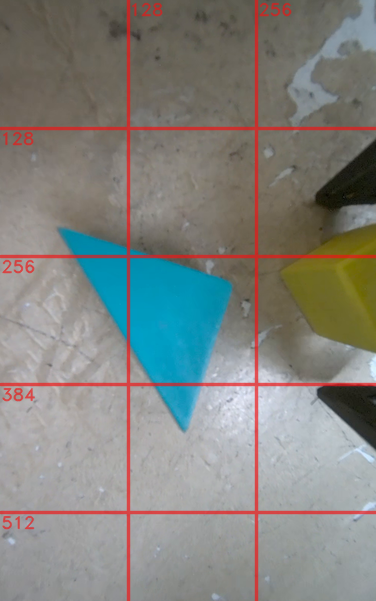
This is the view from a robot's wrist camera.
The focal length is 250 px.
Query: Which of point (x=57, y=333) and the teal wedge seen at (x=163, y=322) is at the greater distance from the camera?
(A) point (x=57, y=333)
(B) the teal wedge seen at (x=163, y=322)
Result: A
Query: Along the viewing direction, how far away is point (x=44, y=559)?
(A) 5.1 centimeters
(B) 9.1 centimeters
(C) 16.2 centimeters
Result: B
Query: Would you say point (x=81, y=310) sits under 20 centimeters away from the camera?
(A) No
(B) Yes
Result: B
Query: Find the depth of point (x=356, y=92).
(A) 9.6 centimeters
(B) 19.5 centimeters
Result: A
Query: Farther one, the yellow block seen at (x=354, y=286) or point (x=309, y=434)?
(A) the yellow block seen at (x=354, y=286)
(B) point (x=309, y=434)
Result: B
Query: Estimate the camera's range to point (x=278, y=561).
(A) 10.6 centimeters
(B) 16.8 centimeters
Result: A
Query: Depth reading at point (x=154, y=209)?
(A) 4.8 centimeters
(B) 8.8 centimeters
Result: B
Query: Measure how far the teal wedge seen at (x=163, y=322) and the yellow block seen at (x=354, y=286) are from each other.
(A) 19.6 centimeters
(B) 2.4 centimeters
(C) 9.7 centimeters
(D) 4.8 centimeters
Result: D
